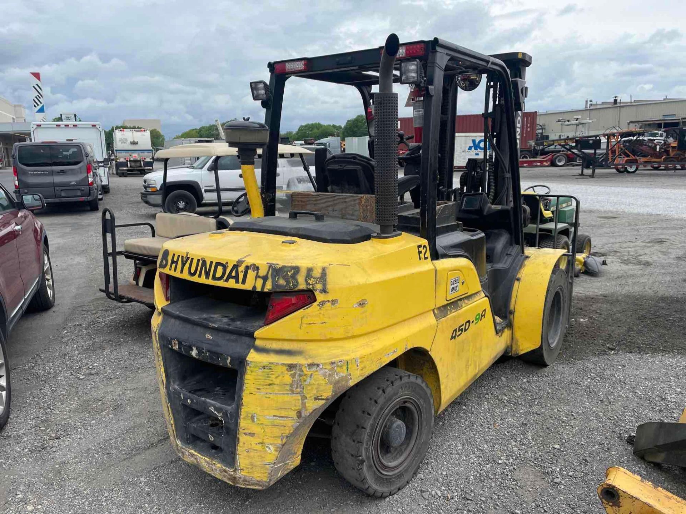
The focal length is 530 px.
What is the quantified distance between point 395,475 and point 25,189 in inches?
581

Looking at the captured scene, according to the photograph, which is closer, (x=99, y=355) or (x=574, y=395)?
(x=574, y=395)

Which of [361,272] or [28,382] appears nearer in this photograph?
[361,272]

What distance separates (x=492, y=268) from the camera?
4.05 m

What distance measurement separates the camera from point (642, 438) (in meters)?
3.28

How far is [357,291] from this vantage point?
8.22 feet

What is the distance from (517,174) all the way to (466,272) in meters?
1.21

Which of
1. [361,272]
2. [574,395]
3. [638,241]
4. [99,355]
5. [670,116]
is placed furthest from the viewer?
[670,116]

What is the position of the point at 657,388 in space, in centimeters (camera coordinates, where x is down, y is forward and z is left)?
(104, 416, -248)

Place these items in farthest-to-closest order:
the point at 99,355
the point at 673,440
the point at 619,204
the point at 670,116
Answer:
the point at 670,116
the point at 619,204
the point at 99,355
the point at 673,440

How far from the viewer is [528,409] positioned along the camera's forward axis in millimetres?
3848

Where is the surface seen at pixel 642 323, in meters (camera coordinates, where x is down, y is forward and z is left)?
(0.71, 5.64, -3.20)

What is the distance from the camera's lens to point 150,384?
14.4ft

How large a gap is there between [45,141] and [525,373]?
15300 millimetres

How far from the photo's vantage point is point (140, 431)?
367 centimetres

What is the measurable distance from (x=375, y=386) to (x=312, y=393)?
1.39 ft

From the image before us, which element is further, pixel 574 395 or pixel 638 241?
pixel 638 241

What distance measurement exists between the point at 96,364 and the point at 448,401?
10.8ft

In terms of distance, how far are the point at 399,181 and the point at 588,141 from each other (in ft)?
90.7

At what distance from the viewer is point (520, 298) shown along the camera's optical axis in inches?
160

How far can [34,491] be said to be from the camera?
3.05 metres

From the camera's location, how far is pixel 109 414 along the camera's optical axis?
393 cm

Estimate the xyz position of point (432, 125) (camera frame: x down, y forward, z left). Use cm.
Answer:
(-76, 304, -51)
